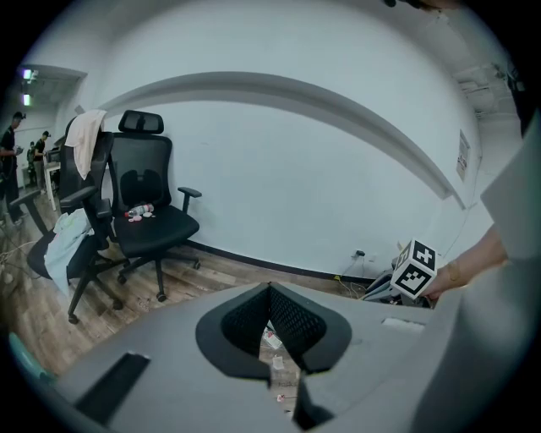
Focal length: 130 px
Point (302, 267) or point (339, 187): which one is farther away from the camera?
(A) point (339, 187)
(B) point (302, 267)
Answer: (B)
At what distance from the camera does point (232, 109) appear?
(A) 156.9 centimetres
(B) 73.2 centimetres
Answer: (B)
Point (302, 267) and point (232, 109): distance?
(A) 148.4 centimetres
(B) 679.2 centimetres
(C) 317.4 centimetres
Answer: (A)
